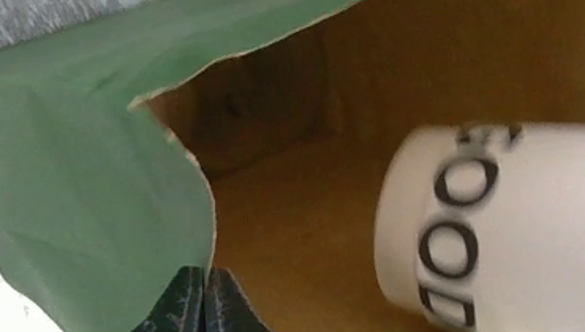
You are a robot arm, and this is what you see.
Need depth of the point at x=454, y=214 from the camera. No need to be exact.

8 in from the camera.

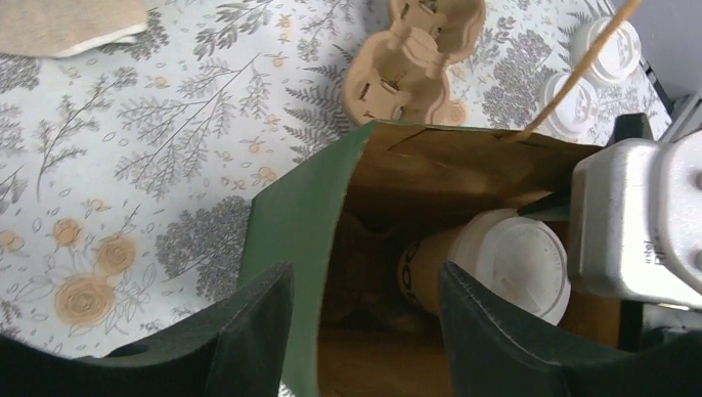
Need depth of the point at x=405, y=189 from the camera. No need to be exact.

11 in from the camera.

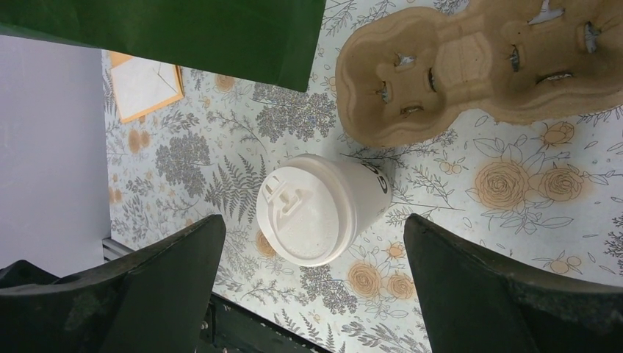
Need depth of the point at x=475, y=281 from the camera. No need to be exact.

3 in from the camera.

